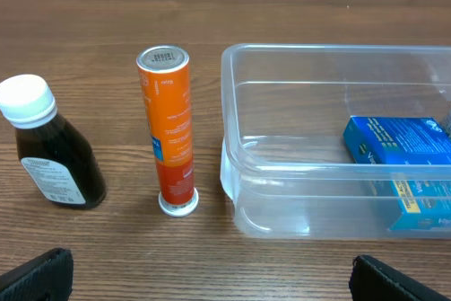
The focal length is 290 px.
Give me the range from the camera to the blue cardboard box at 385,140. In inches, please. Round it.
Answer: 10 in.
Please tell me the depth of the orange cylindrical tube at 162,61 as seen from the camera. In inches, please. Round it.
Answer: It's roughly 6 in from the lens.
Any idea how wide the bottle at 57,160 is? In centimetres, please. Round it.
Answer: 4 cm
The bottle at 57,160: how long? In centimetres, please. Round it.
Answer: Roughly 11 cm at its longest.
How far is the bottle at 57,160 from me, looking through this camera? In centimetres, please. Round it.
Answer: I'd estimate 20 cm.
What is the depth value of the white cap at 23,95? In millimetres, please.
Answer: 169 mm or so.
